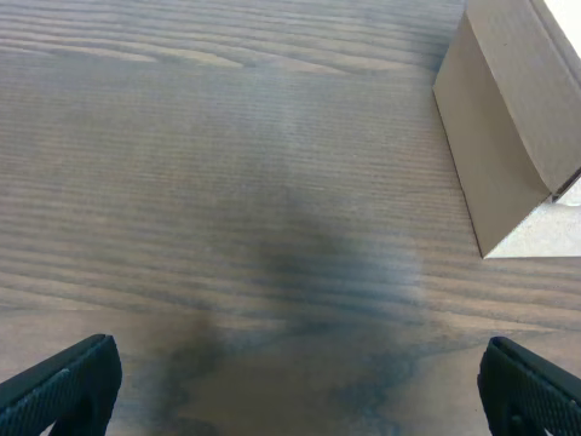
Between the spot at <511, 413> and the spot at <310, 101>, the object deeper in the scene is the spot at <310, 101>.
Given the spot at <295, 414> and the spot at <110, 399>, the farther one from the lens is the spot at <295, 414>.
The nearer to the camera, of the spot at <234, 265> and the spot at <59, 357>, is the spot at <59, 357>.
